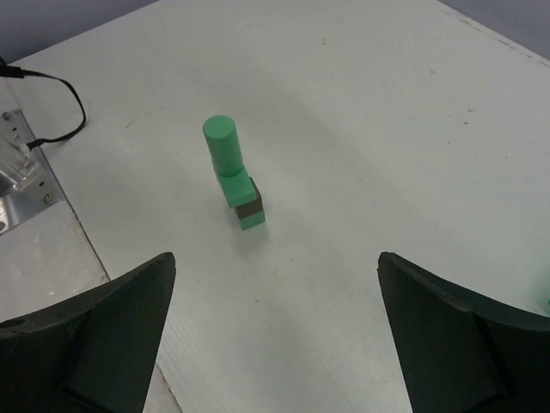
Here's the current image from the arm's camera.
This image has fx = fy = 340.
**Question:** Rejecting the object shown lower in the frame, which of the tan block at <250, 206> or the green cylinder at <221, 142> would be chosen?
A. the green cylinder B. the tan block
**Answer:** A. the green cylinder

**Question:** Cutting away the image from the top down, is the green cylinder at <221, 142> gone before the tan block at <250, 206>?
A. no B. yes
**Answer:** B. yes

